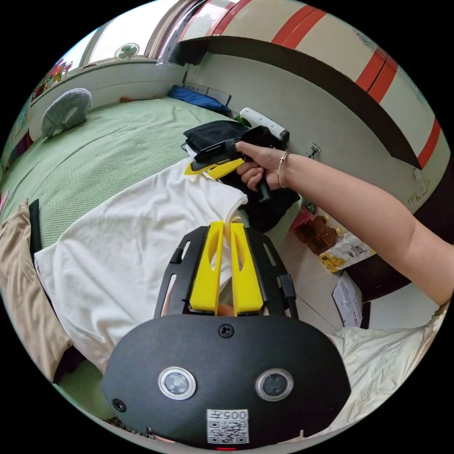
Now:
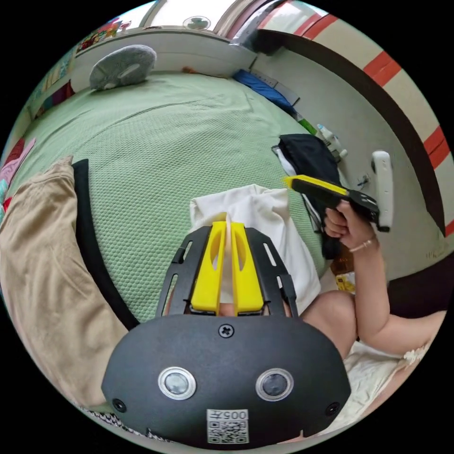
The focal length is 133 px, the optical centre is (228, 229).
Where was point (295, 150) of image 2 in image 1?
[197, 139]
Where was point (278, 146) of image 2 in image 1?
[185, 142]
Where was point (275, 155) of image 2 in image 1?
[185, 151]
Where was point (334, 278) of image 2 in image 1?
[318, 258]
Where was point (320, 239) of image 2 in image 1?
[244, 214]
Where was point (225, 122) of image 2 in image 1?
[139, 139]
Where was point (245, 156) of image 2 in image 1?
[150, 161]
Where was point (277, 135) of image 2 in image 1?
hidden
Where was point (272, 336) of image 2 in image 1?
on the gripper
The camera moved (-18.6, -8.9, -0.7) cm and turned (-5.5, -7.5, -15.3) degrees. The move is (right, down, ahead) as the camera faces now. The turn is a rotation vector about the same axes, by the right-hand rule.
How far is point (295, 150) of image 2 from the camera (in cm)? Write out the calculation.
Match in image 1: (197, 139)
Lens distortion: too large to triangulate
Depth by eye ≈ 35.9 cm
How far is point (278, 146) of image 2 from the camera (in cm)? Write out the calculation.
Match in image 1: (185, 142)
Lens distortion: too large to triangulate
Depth by eye ≈ 40.4 cm
